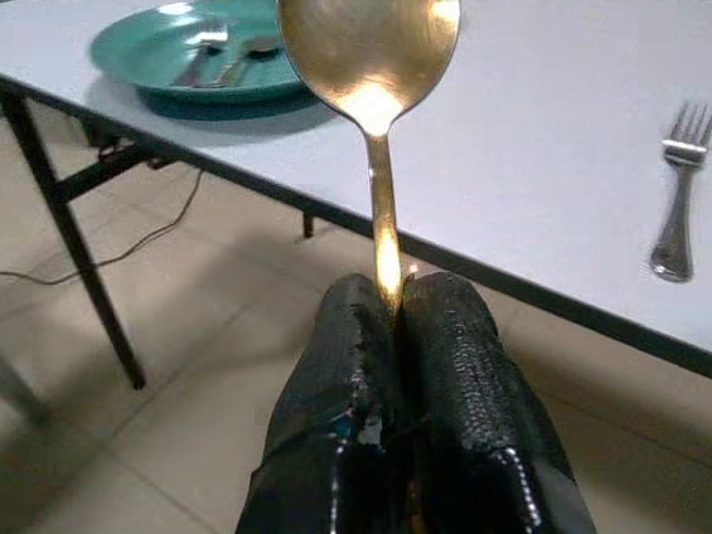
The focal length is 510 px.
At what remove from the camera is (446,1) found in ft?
0.429

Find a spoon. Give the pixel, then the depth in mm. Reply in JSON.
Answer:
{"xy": [371, 38], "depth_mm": 128}

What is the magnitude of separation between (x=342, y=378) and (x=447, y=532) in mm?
22

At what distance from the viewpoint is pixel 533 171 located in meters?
0.324

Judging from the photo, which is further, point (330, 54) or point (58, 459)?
point (58, 459)

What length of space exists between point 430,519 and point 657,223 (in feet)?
0.914

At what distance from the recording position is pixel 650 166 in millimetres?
325

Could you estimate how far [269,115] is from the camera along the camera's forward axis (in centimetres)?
37.7

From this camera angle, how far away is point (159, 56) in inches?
17.48

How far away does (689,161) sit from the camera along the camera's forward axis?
1.074 ft

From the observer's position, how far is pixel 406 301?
94mm

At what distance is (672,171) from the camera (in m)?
0.320

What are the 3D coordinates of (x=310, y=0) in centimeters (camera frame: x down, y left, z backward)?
(-6.6, 1.1, -12.5)

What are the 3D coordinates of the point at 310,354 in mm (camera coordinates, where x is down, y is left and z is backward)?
(12, 6, -72)

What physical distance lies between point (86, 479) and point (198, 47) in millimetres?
759

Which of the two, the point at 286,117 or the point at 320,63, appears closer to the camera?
the point at 320,63

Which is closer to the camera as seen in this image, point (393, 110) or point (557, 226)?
point (393, 110)

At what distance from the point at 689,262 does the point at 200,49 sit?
0.417 metres
